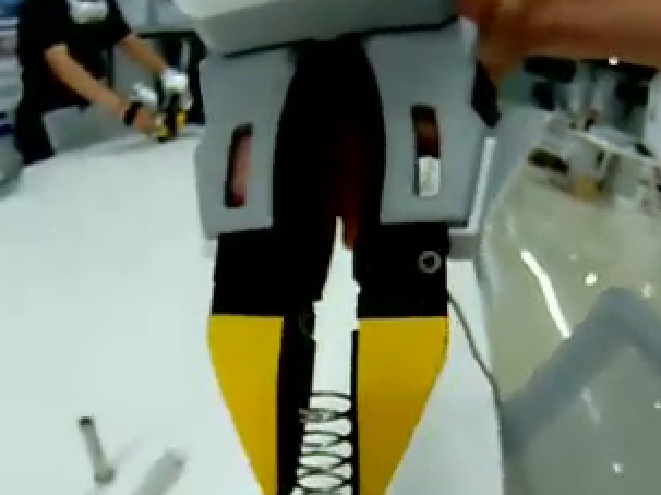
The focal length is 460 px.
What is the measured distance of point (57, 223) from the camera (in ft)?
2.341

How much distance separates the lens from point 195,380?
39.0 cm

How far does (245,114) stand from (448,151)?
0.057m

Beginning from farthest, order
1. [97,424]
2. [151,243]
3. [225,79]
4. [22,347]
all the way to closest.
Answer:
[151,243] > [22,347] > [97,424] > [225,79]

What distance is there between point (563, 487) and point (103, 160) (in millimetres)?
1287

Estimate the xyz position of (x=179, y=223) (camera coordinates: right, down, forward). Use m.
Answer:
(-0.252, -0.044, 0.751)

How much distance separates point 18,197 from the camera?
849 mm

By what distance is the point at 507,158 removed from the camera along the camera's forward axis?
119.2cm

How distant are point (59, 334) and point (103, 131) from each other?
129.6 centimetres

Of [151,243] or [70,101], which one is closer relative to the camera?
[151,243]

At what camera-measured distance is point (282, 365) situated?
103 mm

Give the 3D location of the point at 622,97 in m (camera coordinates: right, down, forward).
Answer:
(3.791, -2.050, 4.945)

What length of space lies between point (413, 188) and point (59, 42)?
5.010 ft

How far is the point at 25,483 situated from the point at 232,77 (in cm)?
31.2

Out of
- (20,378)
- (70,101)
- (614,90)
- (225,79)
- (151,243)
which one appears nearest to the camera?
(225,79)

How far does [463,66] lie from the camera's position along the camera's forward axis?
0.375 ft

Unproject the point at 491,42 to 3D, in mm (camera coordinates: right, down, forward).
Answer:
(64, -83, 165)

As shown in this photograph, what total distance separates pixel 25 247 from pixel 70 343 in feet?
1.015

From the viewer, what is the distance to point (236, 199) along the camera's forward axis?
0.400 ft

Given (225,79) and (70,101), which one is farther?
(70,101)

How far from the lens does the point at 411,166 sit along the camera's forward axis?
0.110 m

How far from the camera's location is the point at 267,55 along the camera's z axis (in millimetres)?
128
